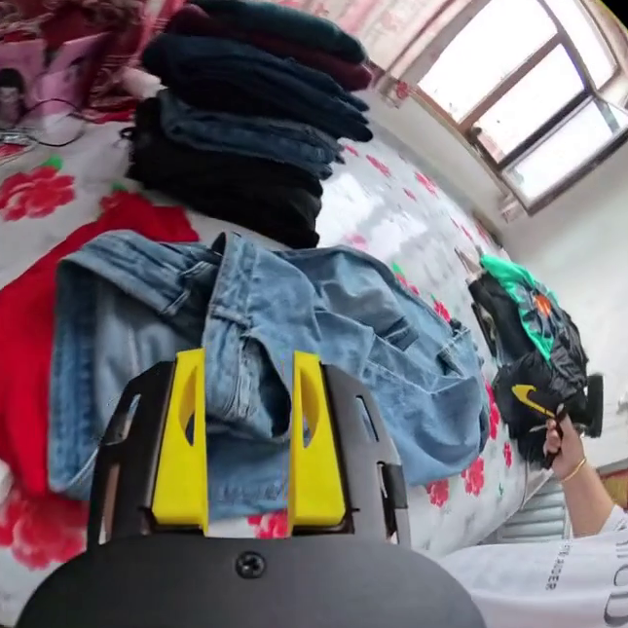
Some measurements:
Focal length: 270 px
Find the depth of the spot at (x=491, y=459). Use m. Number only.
0.557
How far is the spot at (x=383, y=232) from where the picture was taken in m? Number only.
0.740
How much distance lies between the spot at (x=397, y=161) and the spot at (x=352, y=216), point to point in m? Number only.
0.968
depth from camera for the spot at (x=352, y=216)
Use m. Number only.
0.687
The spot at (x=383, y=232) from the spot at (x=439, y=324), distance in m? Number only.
0.285
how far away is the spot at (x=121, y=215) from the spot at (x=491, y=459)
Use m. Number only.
0.882
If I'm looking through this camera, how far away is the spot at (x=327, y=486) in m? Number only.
0.065
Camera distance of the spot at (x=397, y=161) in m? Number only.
1.368
